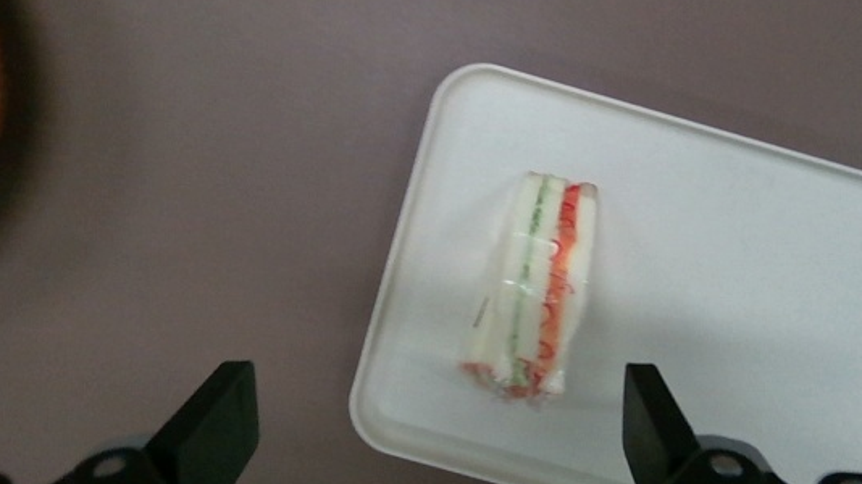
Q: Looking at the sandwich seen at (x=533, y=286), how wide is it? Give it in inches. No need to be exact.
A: Approximately 2 inches.
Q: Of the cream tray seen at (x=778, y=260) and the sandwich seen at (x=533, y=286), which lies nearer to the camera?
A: The sandwich is nearer.
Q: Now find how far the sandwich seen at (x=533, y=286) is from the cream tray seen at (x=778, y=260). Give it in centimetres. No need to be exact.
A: Straight line: 18 centimetres.
